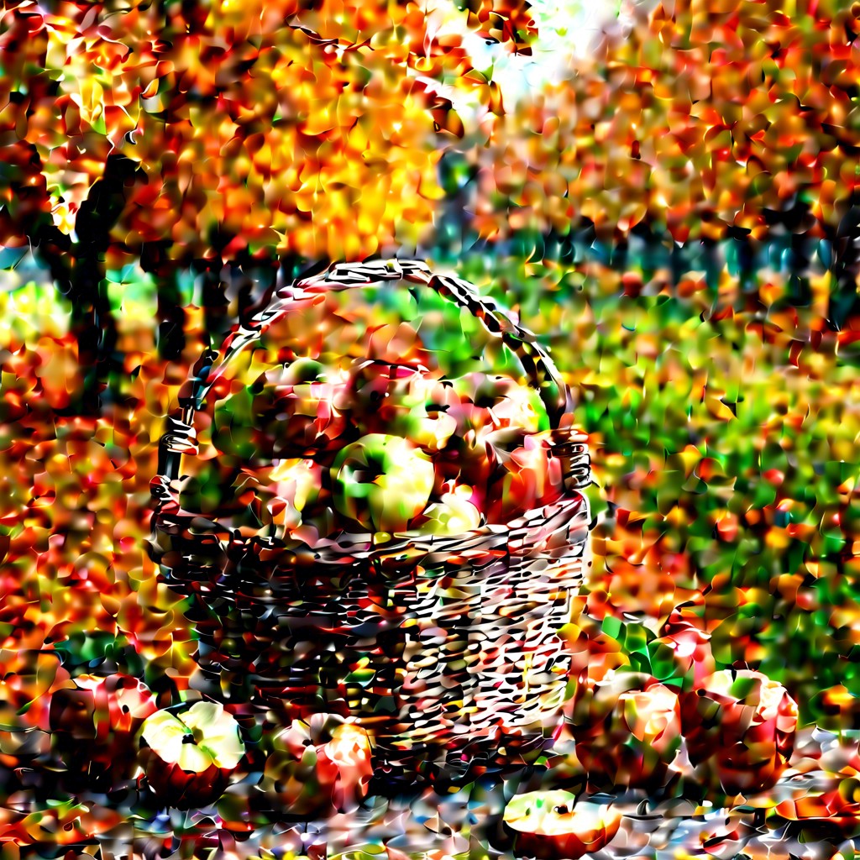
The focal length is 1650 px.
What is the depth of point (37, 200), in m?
1.51
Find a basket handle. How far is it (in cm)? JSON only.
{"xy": [366, 277], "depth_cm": 131.8}
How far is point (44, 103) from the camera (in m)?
1.50
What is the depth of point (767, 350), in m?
1.51
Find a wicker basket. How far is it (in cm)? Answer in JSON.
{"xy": [396, 596], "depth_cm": 120.5}
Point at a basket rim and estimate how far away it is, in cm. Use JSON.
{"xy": [414, 538], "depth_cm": 120.2}
